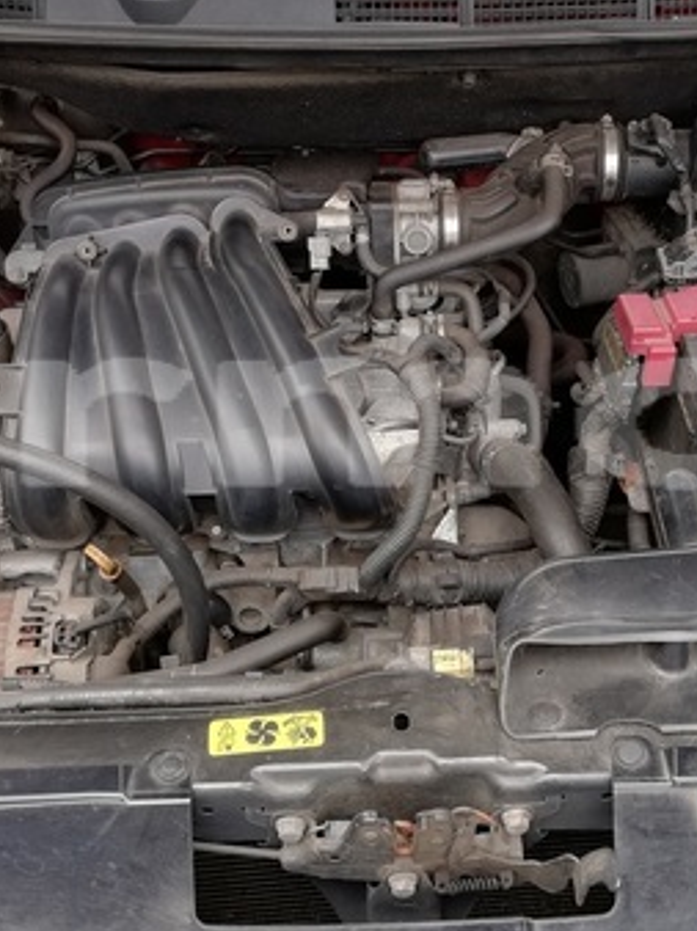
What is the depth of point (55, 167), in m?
1.230
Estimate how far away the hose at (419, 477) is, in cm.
98.0
